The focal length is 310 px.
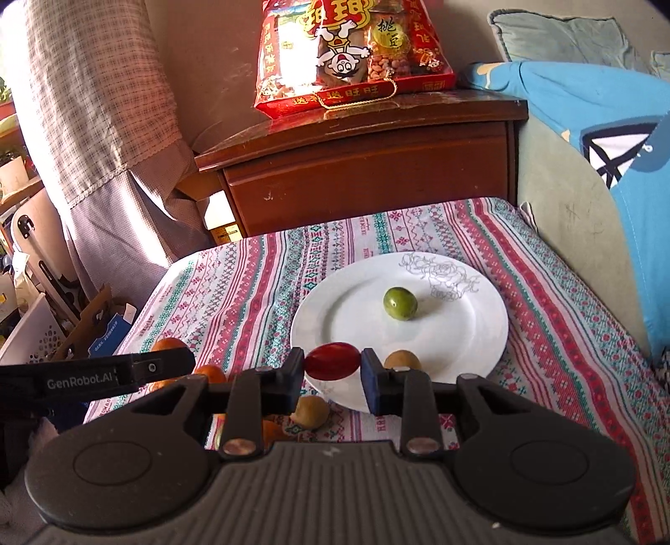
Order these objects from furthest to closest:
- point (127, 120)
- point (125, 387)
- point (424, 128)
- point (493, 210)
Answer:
point (127, 120)
point (493, 210)
point (424, 128)
point (125, 387)

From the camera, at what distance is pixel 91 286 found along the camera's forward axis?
0.607 metres

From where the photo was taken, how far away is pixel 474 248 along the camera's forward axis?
1.179 ft

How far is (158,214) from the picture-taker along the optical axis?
577 millimetres

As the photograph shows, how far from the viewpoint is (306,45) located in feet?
1.551

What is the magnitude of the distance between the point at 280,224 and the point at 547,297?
396mm

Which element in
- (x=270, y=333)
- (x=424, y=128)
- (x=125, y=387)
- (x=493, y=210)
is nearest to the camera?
(x=125, y=387)

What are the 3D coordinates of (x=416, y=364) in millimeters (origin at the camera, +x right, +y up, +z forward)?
(65, -63, 227)

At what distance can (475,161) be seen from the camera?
39.6 centimetres

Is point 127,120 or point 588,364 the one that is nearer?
point 588,364

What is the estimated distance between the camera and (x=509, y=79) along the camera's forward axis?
0.334m

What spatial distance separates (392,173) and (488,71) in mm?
288

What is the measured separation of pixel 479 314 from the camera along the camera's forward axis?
268 millimetres

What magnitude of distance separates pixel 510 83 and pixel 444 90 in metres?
0.196

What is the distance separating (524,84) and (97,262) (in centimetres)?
87.1

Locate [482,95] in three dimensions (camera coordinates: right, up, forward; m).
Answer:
(0.234, 0.289, 0.379)

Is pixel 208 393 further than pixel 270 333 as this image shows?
No

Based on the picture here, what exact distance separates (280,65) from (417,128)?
347 millimetres

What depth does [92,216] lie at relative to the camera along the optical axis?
52.0 cm

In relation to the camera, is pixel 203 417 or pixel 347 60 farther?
pixel 347 60

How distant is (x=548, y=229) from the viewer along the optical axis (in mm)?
342

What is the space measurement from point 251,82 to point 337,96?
0.336 meters

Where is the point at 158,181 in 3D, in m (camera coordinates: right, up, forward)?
(-0.364, 0.212, 0.564)
